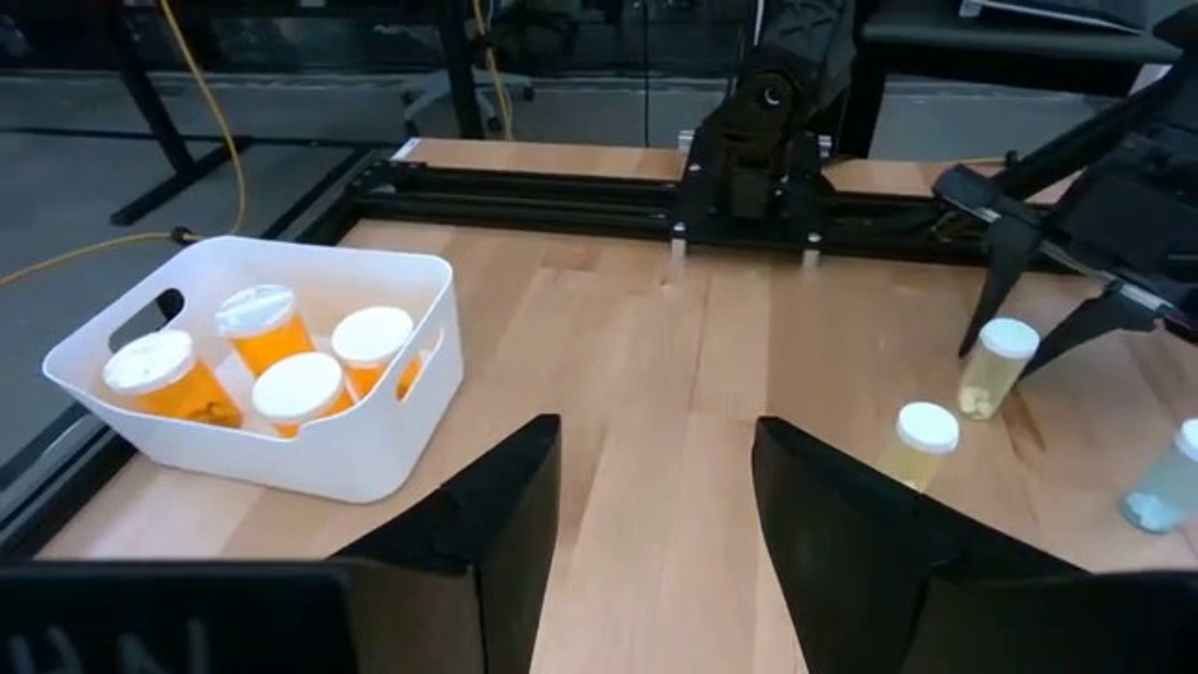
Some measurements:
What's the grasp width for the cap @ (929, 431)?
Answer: about 2.8 cm
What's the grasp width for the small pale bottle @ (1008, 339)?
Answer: about 2.7 cm
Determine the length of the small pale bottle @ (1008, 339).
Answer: about 6.3 cm
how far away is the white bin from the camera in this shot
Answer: about 30.9 cm
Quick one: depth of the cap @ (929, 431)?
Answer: about 28.4 cm
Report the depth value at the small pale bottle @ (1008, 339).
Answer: about 32.8 cm
